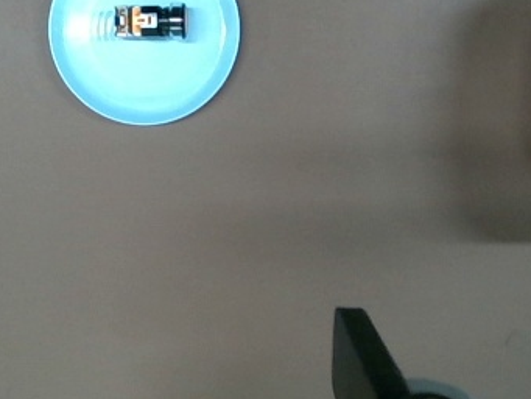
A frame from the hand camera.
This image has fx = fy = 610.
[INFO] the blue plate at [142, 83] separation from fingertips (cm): 44.9
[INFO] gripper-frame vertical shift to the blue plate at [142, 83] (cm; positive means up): 5.3
